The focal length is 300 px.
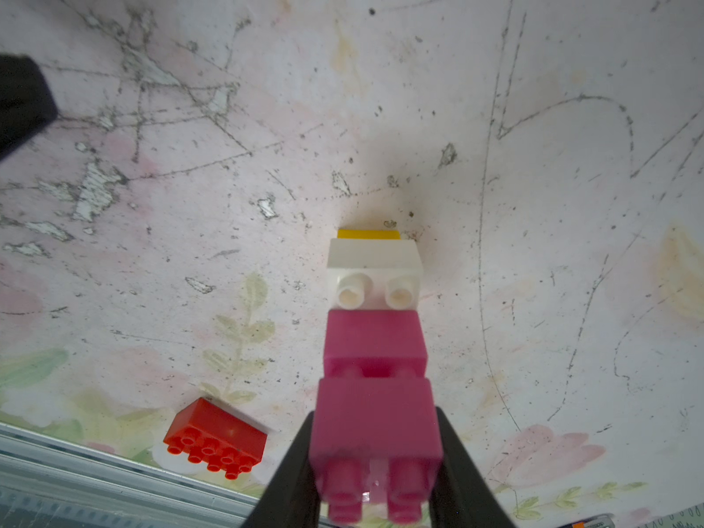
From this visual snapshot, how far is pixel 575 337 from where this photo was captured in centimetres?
19.0

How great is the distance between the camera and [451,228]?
0.15m

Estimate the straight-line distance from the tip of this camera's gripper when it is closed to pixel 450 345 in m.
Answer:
0.12

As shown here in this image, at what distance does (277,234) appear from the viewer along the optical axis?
0.506ft

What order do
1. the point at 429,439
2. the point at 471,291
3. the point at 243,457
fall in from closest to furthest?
the point at 429,439 → the point at 471,291 → the point at 243,457

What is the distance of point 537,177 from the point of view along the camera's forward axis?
13.6 centimetres

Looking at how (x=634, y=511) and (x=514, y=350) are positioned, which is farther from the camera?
(x=634, y=511)

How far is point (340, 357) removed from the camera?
89 millimetres

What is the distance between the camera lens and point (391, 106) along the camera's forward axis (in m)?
0.12

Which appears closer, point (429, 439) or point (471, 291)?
point (429, 439)

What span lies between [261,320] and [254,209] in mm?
68

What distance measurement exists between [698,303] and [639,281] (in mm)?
51

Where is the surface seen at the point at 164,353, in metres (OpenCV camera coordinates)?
(-0.121, 0.054, 0.201)

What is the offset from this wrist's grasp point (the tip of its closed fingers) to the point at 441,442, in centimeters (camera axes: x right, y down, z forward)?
(1.6, -0.7, -2.1)

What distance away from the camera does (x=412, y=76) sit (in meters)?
0.12

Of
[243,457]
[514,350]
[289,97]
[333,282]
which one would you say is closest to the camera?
[333,282]

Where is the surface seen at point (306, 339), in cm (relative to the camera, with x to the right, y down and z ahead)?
(-2.9, 4.5, 19.3)

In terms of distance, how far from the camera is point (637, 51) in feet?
0.36

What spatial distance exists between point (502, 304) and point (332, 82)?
14.7 centimetres

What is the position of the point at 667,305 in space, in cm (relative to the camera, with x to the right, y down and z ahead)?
(20.0, 2.5, 17.5)

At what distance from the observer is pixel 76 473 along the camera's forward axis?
28.1cm

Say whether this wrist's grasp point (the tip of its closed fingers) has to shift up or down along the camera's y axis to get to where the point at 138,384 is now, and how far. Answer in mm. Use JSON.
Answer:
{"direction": "down", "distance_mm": 29}

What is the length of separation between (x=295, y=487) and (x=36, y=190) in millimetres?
173

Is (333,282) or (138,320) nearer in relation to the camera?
(333,282)

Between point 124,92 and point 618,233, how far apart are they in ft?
0.79

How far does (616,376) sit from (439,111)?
230mm

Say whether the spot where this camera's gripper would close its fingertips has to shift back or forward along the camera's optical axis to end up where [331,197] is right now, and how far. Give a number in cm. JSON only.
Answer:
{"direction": "forward", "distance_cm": 4.8}
